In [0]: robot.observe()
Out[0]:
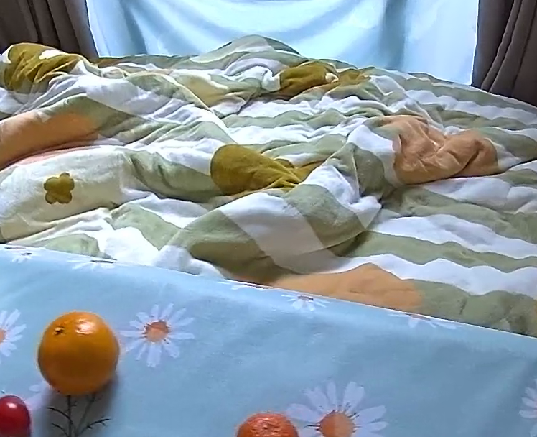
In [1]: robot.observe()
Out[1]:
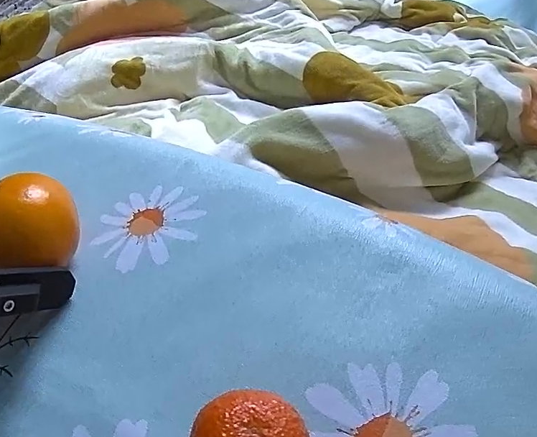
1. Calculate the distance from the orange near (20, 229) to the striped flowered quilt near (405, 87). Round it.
Roughly 0.60m.
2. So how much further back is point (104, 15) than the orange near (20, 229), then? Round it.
Looks like 0.63m.
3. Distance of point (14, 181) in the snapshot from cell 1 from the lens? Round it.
Roughly 0.17m from the viewpoint.
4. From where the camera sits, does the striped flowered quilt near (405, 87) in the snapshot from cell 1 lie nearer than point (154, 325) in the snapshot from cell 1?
No
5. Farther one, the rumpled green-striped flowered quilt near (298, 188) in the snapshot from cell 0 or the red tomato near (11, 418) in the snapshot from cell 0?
the rumpled green-striped flowered quilt
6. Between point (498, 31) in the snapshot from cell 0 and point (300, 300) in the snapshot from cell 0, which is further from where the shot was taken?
Point (498, 31) in the snapshot from cell 0.
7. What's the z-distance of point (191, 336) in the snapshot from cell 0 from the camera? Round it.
Estimated at 0.30m.
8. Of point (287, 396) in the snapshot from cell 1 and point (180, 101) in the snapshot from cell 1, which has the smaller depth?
Point (287, 396) in the snapshot from cell 1.
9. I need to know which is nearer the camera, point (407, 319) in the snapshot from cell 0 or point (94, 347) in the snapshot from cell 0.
point (94, 347) in the snapshot from cell 0
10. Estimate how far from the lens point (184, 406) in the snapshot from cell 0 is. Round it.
0.26m, roughly.
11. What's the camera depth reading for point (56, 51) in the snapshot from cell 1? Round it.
Looks like 0.81m.
